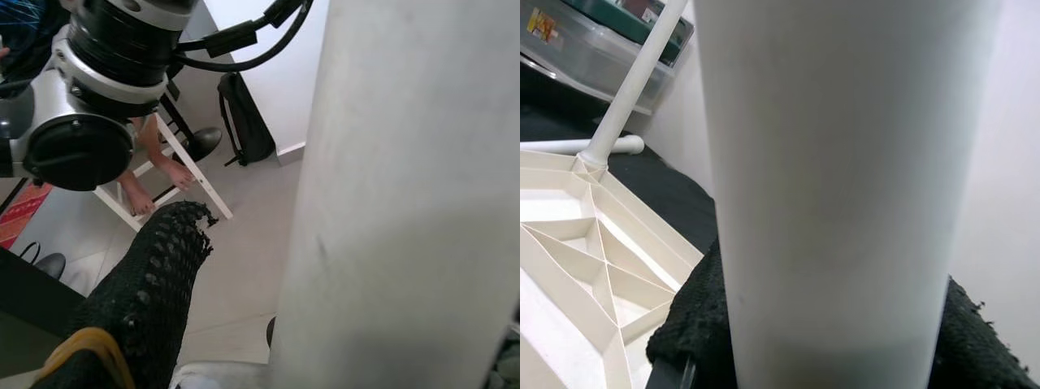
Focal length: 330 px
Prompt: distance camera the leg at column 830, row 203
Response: 2.0 inches

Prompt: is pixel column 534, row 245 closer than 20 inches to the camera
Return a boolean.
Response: true

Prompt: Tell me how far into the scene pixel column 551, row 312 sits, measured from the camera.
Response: 12.5 inches

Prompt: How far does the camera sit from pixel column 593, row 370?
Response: 11.5 inches

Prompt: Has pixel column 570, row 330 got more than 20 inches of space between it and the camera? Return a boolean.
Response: false

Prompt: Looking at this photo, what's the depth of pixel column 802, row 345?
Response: 2.4 inches

